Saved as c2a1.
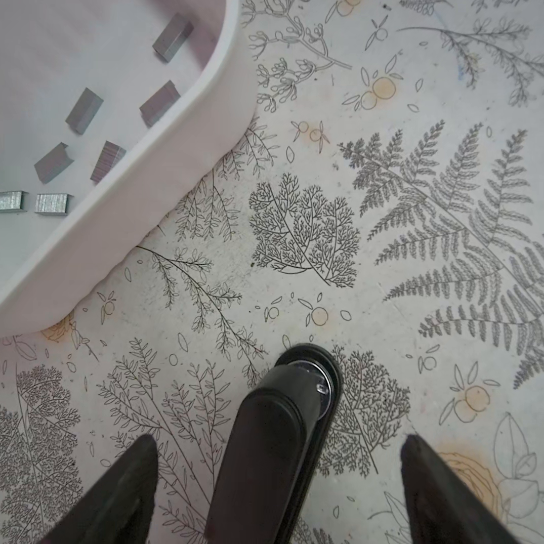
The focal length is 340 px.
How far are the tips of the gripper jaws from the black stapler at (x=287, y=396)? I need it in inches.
roughly 1.2 inches

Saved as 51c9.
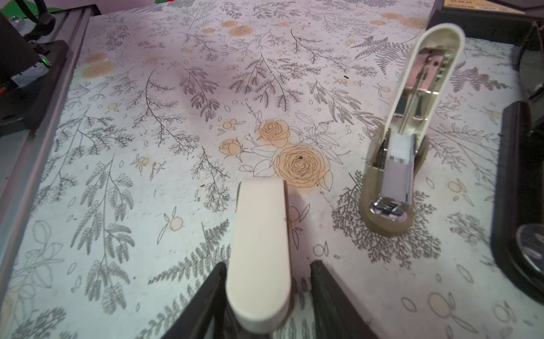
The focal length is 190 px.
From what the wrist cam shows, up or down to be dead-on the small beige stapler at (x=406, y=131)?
up

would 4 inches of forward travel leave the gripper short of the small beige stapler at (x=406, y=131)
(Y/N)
N

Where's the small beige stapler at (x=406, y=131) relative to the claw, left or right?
right

